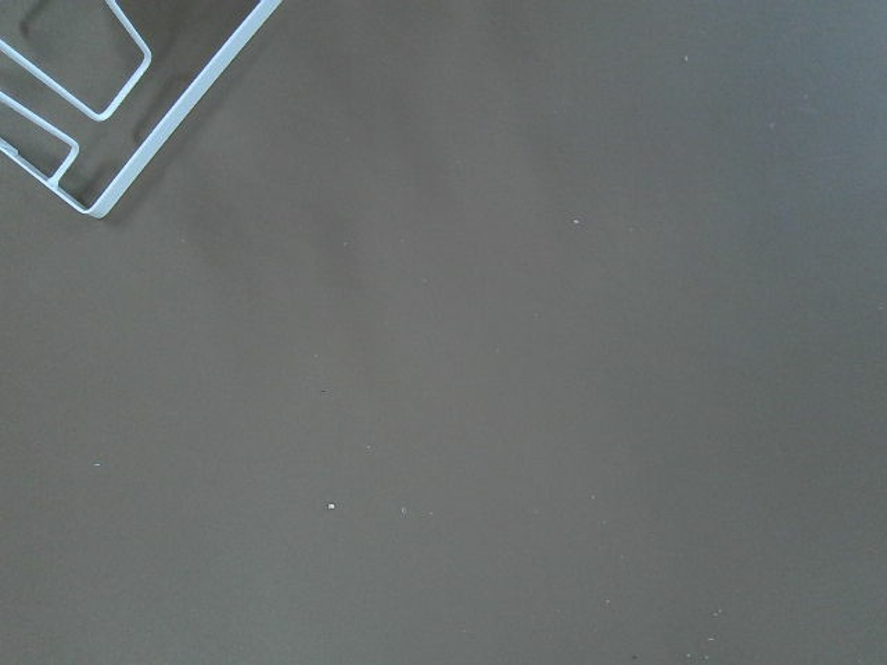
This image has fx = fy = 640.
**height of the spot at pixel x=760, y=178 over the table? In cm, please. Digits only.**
0.0

